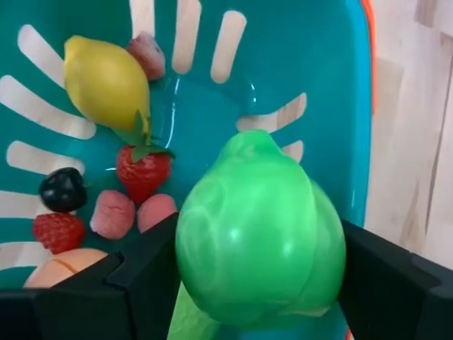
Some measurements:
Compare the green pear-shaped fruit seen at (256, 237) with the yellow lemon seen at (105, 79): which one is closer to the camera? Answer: The nearer one is the green pear-shaped fruit.
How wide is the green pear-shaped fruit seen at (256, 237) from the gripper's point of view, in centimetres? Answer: Probably around 4.9 cm.
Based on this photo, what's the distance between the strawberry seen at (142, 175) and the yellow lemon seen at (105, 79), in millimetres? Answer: 53 mm or so.
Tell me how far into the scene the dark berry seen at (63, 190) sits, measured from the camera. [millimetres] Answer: I'd say 167 mm.
